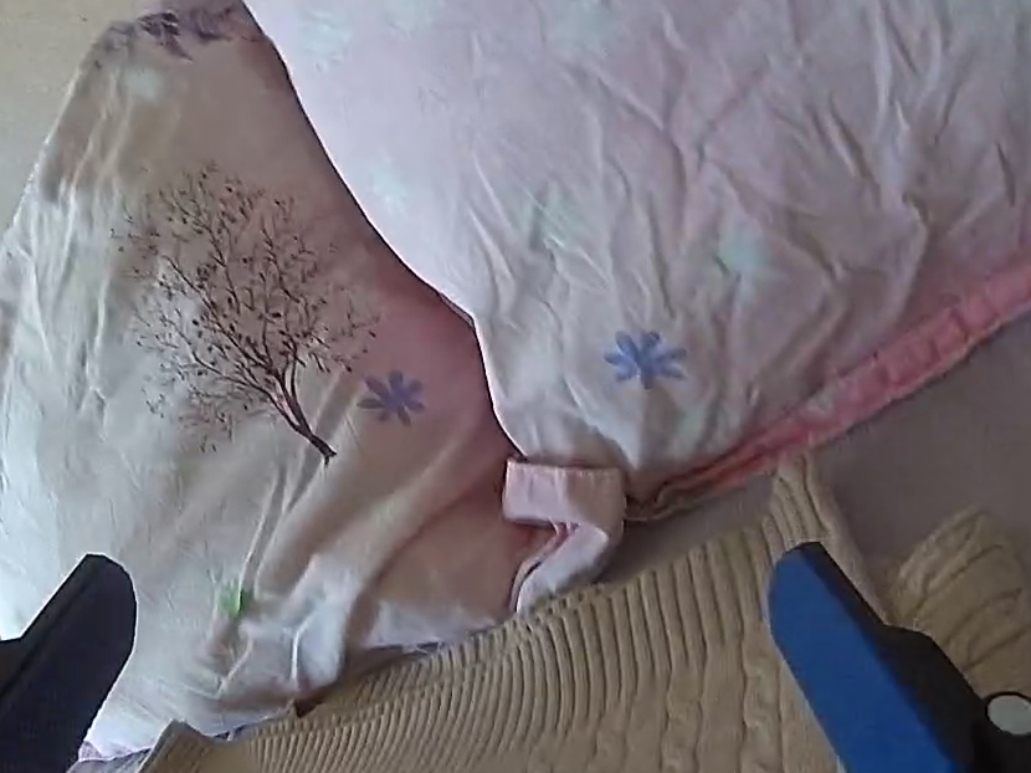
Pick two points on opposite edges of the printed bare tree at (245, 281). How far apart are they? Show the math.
Actual size ≈ 11.5 cm
Edges: (204, 430), (270, 193)
Apparent size = √((270 - 204)² + (430 - 193)²) = 246 px
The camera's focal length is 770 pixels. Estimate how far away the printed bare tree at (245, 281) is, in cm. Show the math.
Distance from the camera = focal length · actual size / apparent size = 770 · 11.5 / 246 = 36.0 cm
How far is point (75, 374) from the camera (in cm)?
37.8
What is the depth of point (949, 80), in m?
0.160
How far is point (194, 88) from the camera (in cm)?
34.6
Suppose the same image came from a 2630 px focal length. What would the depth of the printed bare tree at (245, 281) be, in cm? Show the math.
Distance from the camera = focal length · actual size / apparent size = 2630 · 11.5 / 246 = 122.9 cm
